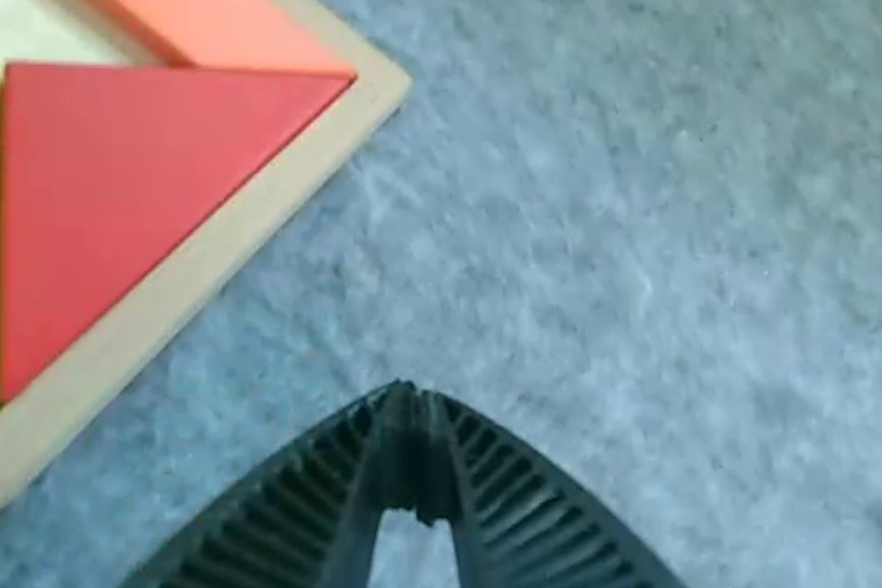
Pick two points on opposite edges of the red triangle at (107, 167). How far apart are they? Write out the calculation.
True span ≈ 4.6 cm
Edges: (12, 65), (177, 243)
Span in the image = √((177 - 12)² + (243 - 65)²) = 243 px
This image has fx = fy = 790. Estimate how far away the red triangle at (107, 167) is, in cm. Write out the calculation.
Depth = focal length × true span / span in the image = 790 × 4.6 / 243 = 15.0 cm
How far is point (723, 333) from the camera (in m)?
0.196
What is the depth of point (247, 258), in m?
0.158
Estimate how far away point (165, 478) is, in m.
0.139
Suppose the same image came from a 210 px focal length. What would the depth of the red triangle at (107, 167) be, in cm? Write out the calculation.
Depth = focal length × true span / span in the image = 210 × 4.6 / 243 = 4.0 cm
